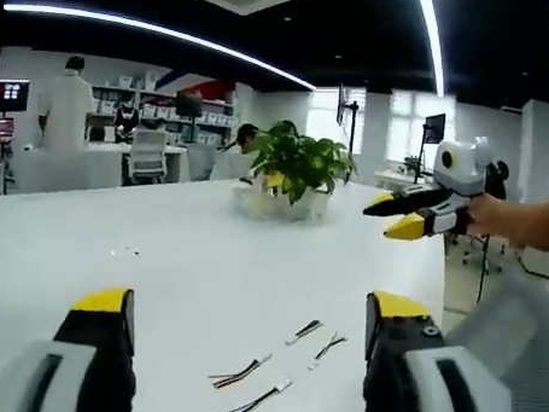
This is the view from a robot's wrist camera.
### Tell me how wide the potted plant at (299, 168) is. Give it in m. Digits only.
0.326

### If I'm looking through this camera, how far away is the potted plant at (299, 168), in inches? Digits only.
32.5

